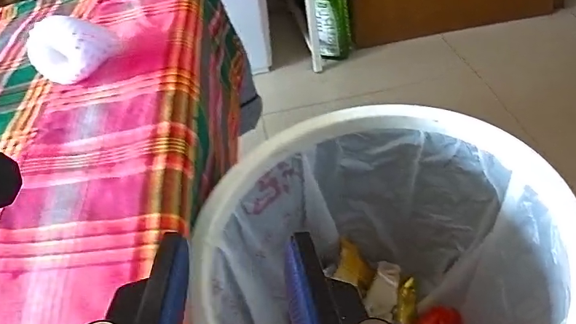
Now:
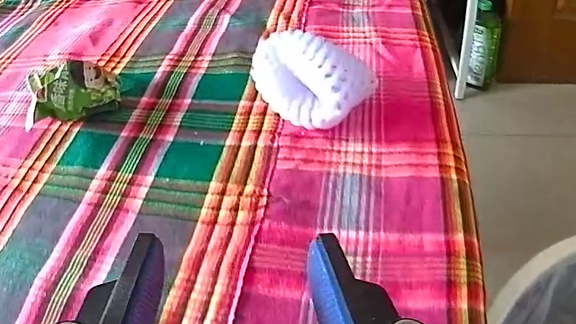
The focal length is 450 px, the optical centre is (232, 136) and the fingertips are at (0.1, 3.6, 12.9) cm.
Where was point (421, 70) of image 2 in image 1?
[168, 26]
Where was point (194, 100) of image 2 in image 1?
[5, 88]
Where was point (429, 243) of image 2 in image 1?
[140, 133]
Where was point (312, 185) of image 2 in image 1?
[66, 117]
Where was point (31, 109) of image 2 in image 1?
out of view
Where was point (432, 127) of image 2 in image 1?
[163, 60]
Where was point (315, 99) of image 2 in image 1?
[70, 61]
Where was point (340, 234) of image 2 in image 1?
[78, 143]
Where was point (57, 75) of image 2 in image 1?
out of view
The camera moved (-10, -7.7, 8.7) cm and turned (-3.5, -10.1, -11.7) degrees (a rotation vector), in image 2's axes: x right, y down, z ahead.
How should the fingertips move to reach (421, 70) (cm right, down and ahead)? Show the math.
Same point in image 1: (168, 26)
Lens distortion: too large to triangulate
Estimated depth ≈ 29.8 cm
Right of the camera ≈ 13.5 cm
Down from the camera ≈ -4.7 cm
From the fingertips = (right, down, depth) − fingertips = (13.5, -4.7, 29.8) − (0.1, 3.6, 12.9) = (13.4, -8.3, 16.9) cm
Between the fingers? no
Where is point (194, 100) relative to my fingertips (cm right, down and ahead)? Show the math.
Same point in image 1: (5, 88)
Lens distortion: too large to triangulate
Estimated depth ≈ 31.2 cm
Right of the camera = (x − centre x) × depth ÷ focal length = (194 − 232) × 31.2 ÷ 450 = -2.6 cm
Down from the camera = (y − centre y) × depth ÷ focal length = (100 − 136) × 31.2 ÷ 450 = -2.5 cm
From the fingertips = (right, down, depth) − fingertips = (-2.6, -2.5, 31.2) − (0.1, 3.6, 12.9) = (-2.7, -6.1, 18.3) cm
Between the fingers? no
